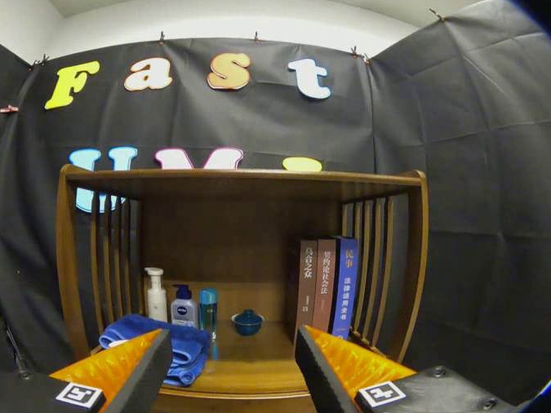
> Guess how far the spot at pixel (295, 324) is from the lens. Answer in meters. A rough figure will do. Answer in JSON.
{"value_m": 0.50}
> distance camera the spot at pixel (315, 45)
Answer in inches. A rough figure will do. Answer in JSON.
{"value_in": 49}
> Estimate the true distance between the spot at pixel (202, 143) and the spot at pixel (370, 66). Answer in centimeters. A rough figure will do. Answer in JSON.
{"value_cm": 106}
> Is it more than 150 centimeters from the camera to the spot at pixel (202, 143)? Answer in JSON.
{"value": false}
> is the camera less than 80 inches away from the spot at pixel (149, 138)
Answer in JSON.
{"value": true}
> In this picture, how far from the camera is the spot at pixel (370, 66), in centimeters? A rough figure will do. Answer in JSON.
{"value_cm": 123}
